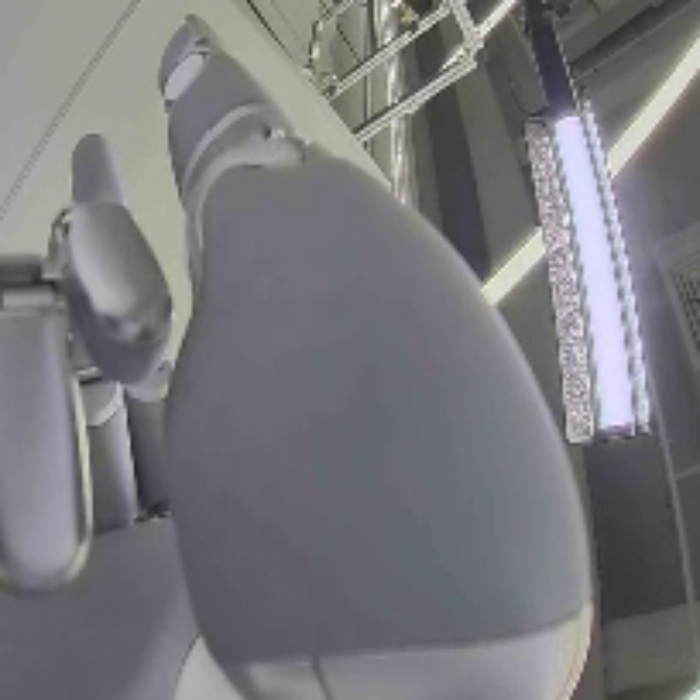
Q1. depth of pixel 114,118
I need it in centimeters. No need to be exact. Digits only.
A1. 112

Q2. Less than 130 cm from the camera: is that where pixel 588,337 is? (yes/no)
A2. Yes

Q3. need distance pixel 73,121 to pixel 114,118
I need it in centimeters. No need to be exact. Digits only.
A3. 13

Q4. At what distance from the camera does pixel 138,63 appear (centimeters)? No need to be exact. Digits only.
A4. 114

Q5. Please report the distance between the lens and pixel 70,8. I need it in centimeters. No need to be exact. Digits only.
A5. 91

